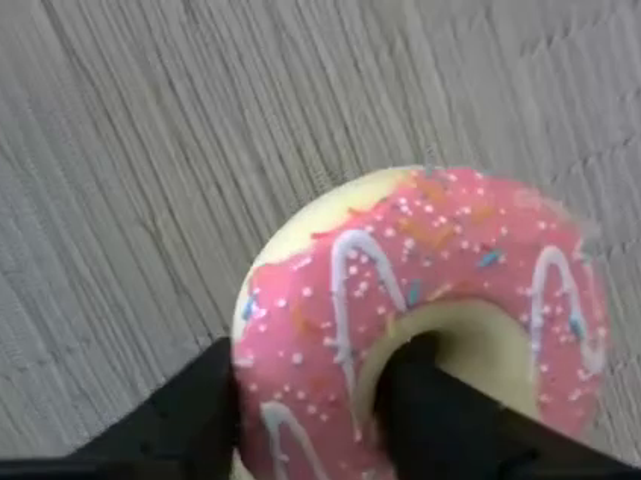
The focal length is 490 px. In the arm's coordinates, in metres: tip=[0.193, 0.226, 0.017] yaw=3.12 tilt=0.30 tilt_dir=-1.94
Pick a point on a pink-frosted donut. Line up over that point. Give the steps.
Pink-frosted donut: at (423, 323)
Where the gripper would land: (314, 366)
Gap right in the picture ≈ 0.018 m
Gap up in the picture ≈ 0.012 m
Picture right, in the arm's axes = (cos(yaw), sin(yaw)) = (cos(3.12), sin(3.12)) = (-1.000, 0.022)
Picture up, in the arm's axes = (-sin(yaw), cos(yaw)) = (-0.022, -1.000)
Move = gap right × picture right + gap up × picture up = 0.018 × (-1.000, 0.022) + 0.012 × (-0.022, -1.000) = (-0.018, -0.012) m
Target = tip + move = (0.193, 0.226) + (-0.018, -0.012) = (0.175, 0.214) m
Distance to move = √((-0.018)² + (-0.012)²) = 0.022 m
Already lined up (within 0.02 m)? 0.022 ≥ 0.02, so no
